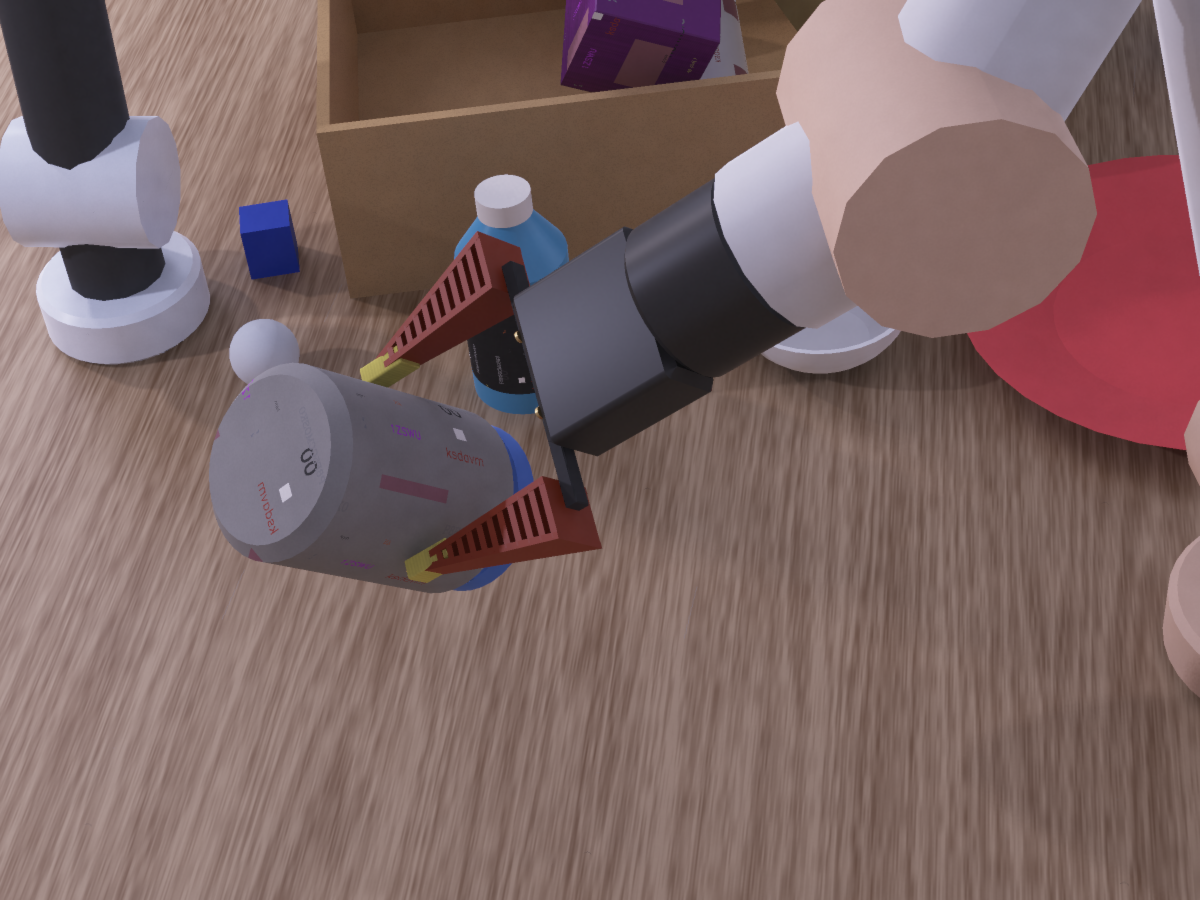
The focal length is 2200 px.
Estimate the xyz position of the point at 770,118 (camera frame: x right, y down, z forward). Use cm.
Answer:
(9.8, -19.0, 126.3)

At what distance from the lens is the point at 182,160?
1445 millimetres

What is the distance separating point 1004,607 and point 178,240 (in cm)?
54.7

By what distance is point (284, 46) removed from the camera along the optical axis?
1.538 m

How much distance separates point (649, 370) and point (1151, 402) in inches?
18.40

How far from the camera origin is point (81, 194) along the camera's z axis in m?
1.224

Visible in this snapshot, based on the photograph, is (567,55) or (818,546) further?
(567,55)

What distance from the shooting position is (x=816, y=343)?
125.1 centimetres

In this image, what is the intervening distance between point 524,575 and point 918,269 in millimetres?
439

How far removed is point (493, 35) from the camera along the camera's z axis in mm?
1520

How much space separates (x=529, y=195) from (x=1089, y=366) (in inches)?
12.80

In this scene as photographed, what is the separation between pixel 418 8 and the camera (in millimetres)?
1527

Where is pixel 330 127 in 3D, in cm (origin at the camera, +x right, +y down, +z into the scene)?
(-15.3, -18.3, 124.5)

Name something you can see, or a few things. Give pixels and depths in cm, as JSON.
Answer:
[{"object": "block", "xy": [269, 239], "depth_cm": 132.7}, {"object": "ball", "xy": [262, 348], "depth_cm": 124.0}]

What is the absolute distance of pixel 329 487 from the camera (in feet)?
2.772

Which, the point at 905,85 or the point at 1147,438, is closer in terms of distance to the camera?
the point at 905,85

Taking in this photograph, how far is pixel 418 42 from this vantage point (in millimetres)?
1521

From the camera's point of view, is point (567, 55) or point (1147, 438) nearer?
point (1147, 438)
